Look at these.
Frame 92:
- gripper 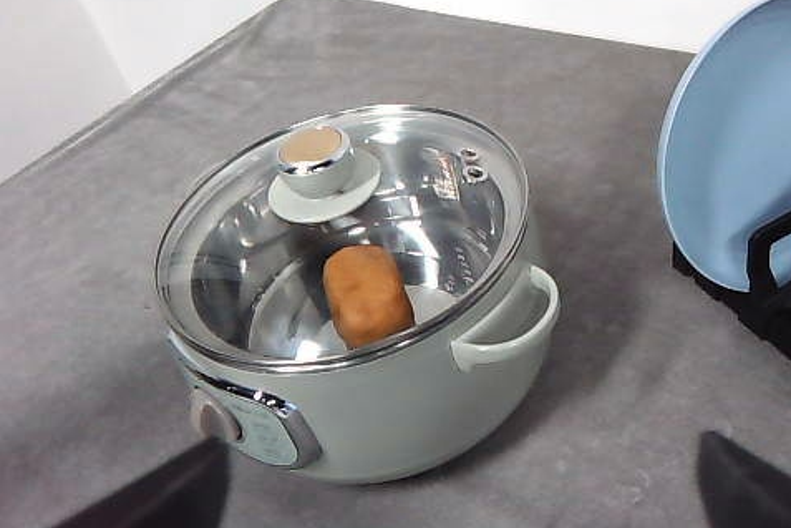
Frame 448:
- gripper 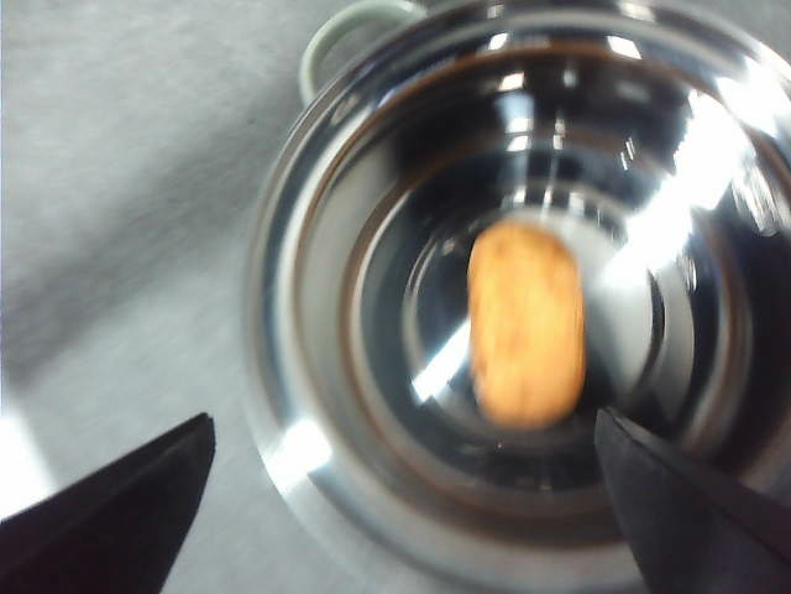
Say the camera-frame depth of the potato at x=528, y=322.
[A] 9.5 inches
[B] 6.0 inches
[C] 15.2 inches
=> [A]
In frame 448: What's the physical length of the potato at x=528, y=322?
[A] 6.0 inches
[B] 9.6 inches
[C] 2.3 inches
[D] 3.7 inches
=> [D]
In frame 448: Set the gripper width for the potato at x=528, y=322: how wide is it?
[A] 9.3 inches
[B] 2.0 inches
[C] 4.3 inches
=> [B]
